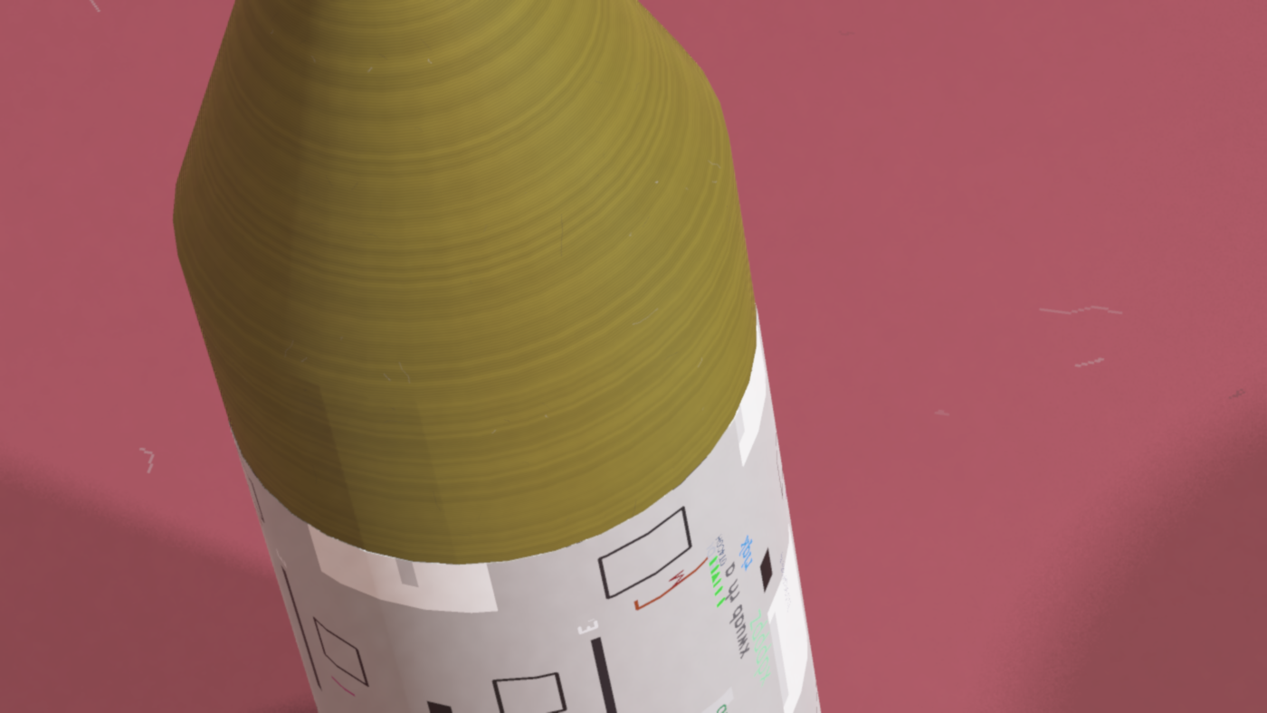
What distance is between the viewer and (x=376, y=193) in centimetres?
56.1

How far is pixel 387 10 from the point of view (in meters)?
0.549

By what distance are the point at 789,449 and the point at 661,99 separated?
22.6cm

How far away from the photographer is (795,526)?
787 millimetres

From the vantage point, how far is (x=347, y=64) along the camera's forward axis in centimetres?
55.3

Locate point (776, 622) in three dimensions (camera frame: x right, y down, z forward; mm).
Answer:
(21, 39, 651)

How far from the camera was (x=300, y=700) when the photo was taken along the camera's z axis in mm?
776

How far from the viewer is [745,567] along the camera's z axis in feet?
2.075

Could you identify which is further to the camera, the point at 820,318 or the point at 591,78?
the point at 820,318

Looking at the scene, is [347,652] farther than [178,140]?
No

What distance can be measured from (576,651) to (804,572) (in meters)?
0.167

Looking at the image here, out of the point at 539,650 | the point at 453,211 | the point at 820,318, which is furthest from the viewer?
the point at 820,318

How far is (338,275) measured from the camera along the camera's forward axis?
568 millimetres

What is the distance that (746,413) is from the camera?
61.6cm

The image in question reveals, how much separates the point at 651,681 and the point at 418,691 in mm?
33

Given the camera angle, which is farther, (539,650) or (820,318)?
(820,318)

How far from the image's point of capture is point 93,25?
0.889 m

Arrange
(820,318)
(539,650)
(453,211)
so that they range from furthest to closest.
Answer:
(820,318), (539,650), (453,211)

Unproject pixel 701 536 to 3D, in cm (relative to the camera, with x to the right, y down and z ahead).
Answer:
(1.0, 2.5, 61.6)

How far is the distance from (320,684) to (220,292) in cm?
9.0

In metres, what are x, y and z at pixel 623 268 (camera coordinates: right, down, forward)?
(-0.001, -0.011, 0.573)

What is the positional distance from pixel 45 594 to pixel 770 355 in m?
0.139

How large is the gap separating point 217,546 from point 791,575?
174mm
